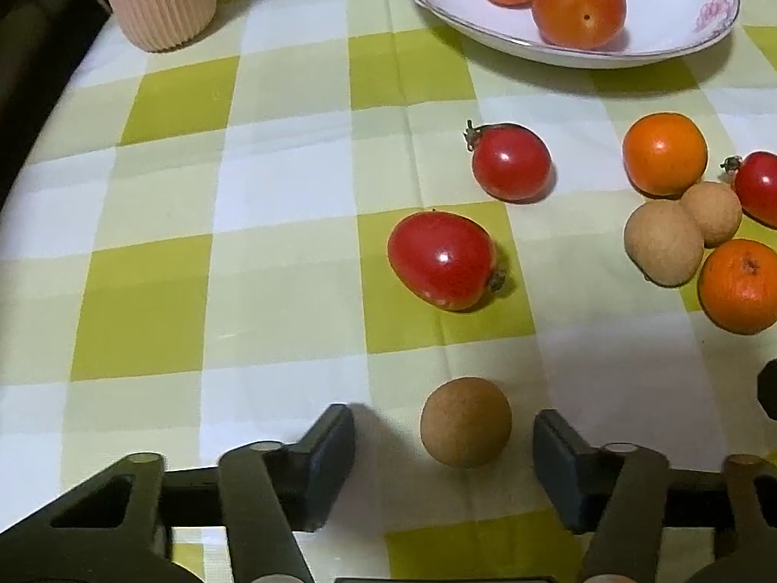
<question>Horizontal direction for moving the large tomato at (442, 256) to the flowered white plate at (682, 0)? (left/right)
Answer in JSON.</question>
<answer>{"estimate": "right"}</answer>
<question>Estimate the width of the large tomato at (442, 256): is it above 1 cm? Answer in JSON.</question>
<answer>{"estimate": true}</answer>
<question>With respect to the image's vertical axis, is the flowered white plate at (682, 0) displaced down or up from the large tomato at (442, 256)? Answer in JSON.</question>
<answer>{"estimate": "up"}</answer>
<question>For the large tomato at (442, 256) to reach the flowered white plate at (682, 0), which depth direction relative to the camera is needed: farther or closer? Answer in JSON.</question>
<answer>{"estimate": "farther"}</answer>
